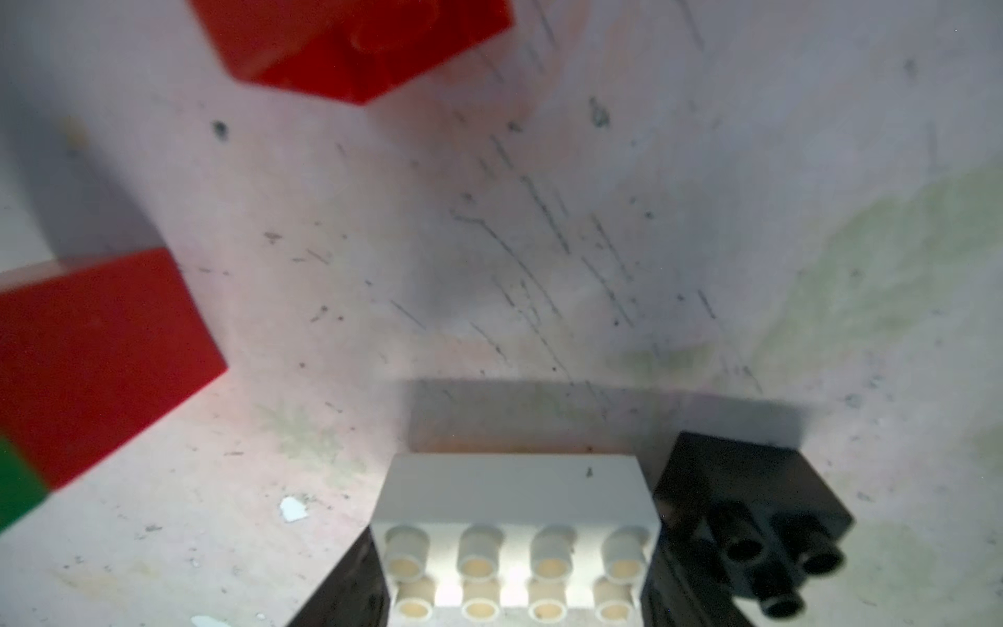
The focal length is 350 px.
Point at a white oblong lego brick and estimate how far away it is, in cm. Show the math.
Pixel: (405, 556)
Edges: (402, 582), (409, 527)
Size in the image = √((409 - 402)² + (582 - 527)²) = 55 px
Actual size ≈ 1.1 cm
Distance from the camera = focal length · actual size / size in the image = 350 · 1.1 / 55 = 7.0 cm
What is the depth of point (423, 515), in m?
0.073
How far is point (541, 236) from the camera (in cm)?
7.5
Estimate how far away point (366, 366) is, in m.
0.093
